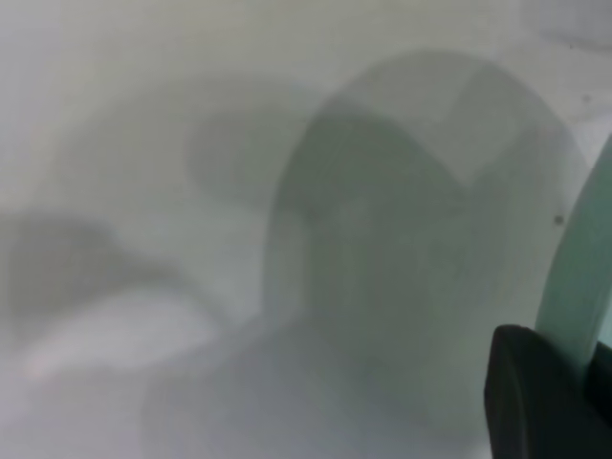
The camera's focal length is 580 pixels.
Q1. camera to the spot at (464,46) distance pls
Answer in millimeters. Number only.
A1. 225

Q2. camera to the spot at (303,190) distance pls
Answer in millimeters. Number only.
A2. 177

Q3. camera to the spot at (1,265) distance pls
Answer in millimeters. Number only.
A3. 132

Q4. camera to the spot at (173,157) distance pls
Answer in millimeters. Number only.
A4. 156

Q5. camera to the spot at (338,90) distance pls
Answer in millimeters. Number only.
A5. 189

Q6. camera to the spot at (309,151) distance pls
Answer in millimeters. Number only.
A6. 179

